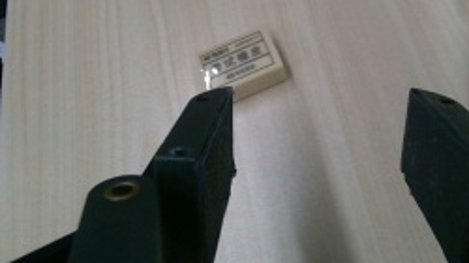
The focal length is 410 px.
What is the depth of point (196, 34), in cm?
19.1
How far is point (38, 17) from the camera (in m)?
0.211
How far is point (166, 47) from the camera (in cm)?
19.1
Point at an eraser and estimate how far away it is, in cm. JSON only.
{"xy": [242, 62], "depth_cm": 16.6}
